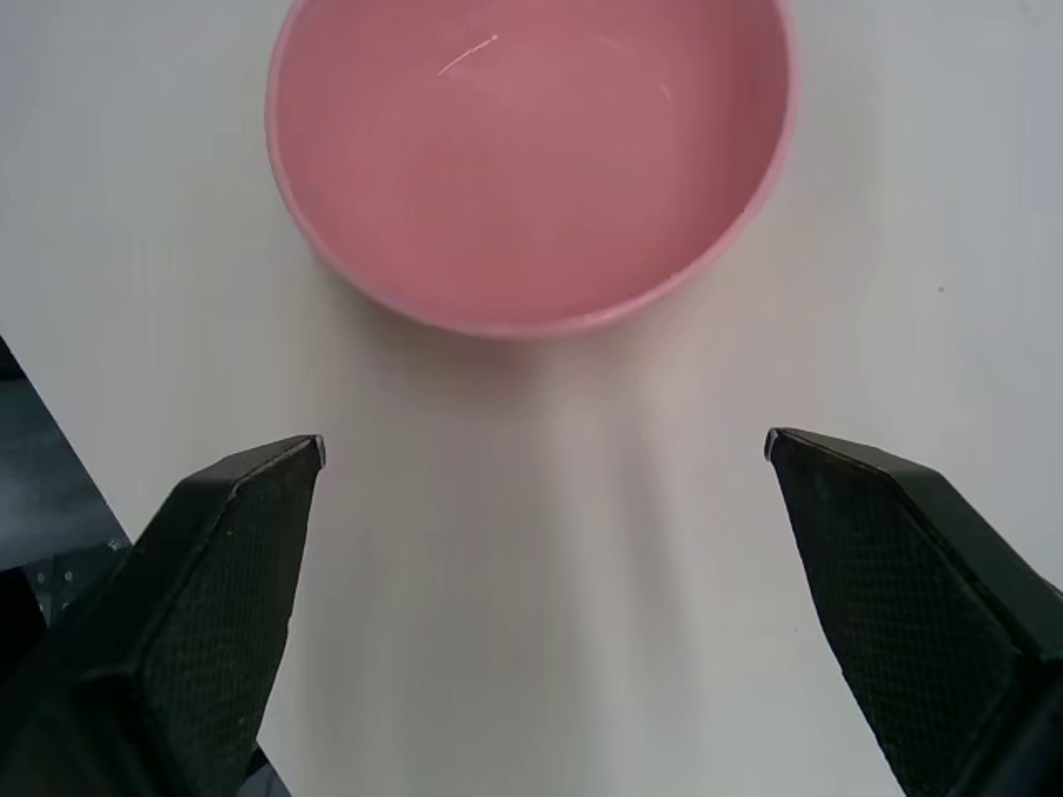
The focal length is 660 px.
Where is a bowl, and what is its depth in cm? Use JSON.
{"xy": [510, 166], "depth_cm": 22.3}
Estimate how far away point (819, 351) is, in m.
0.209
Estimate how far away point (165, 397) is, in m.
0.226
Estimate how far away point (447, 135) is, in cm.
22.6
